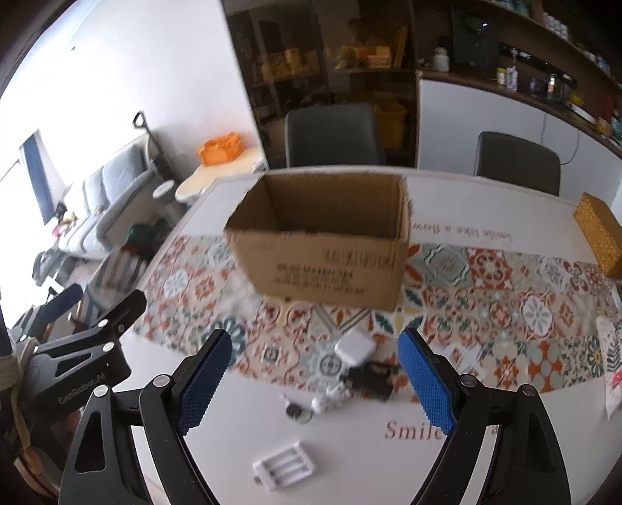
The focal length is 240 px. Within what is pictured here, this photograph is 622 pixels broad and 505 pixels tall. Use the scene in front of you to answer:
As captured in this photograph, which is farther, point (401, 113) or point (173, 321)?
point (401, 113)

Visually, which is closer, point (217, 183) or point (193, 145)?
point (217, 183)

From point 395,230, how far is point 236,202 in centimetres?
44.1

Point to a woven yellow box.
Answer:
(599, 232)

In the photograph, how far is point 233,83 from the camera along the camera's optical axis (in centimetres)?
118.0

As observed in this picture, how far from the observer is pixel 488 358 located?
268 mm

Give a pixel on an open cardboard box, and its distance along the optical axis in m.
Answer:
(327, 248), 0.269 m

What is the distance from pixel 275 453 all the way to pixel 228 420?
86mm

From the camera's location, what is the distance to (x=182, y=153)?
1678 mm

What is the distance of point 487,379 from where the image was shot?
0.249 metres

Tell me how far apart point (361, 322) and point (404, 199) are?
189mm

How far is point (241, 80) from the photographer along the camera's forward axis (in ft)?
2.936

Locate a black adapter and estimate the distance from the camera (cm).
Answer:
(369,379), 27.1 cm

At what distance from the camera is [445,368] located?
0.076 m

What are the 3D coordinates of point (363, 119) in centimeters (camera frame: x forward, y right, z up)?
(79.6, 19.0, 58.2)

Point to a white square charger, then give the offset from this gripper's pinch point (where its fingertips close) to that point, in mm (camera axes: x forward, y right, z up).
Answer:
(354,346), offset (171, 51, -67)

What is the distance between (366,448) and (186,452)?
279 millimetres

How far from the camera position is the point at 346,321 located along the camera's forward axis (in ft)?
1.170

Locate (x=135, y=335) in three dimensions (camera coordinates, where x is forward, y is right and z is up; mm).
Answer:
(395, -385, -145)

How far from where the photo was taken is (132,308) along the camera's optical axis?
0.129 m

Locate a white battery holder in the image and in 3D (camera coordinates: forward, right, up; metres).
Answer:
(283,467), at (0.228, -0.040, -0.259)

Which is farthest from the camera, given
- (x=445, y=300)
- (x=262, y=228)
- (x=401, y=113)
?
(x=401, y=113)
